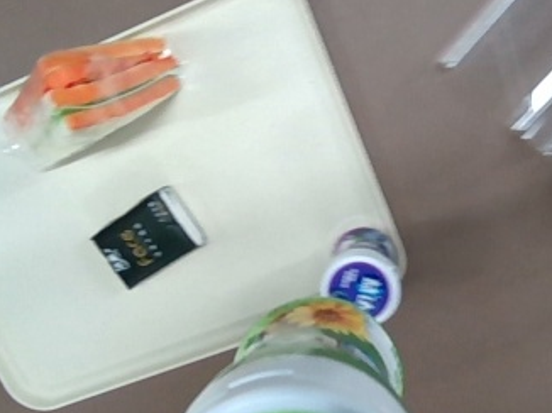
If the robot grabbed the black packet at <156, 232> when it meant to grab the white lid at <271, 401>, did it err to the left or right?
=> left
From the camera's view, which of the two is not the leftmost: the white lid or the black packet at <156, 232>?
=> the white lid
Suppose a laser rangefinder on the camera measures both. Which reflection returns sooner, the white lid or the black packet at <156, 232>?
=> the white lid
